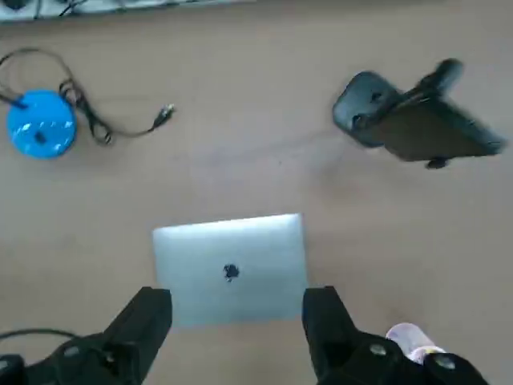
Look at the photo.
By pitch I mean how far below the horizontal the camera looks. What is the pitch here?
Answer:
87°
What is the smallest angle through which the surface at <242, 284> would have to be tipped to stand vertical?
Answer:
89°
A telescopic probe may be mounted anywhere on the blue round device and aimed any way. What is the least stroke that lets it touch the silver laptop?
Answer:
9.6 inches
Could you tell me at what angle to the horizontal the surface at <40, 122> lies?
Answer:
2°
